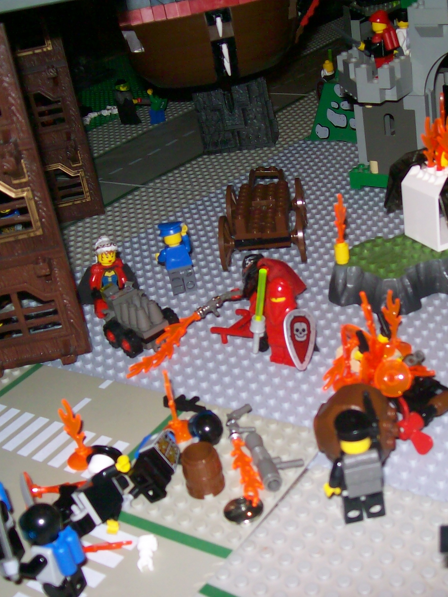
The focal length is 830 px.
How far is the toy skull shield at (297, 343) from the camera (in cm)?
40.4
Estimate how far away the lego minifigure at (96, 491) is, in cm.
32.5
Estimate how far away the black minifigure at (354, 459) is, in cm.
31.0
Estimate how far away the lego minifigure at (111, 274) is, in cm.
47.6
